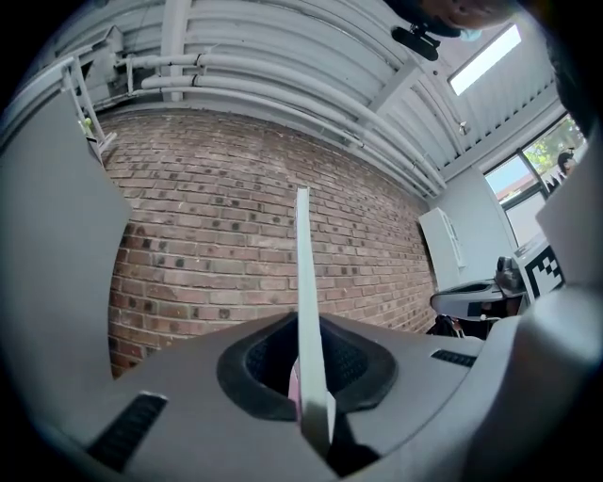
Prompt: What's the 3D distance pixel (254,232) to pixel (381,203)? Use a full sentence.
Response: The 3D distance between pixel (254,232) and pixel (381,203) comes to 44.4 in.

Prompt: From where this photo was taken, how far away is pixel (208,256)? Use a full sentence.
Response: Measured from the camera, pixel (208,256) is 19.5 in away.

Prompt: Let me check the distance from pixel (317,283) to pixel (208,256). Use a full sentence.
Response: The direct distance between pixel (317,283) and pixel (208,256) works out to 18.8 in.

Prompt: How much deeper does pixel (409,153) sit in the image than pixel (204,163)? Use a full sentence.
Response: Depth-wise, pixel (409,153) exceeds pixel (204,163) by 25.9 in.

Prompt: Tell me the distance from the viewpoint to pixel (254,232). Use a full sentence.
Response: Pixel (254,232) is at a depth of 24.0 in.

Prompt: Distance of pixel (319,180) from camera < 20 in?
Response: no

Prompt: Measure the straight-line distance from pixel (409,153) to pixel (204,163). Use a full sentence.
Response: The distance of pixel (409,153) from pixel (204,163) is about 78.7 in.

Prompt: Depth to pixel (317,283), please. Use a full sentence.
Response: The depth at pixel (317,283) is 25.2 in.

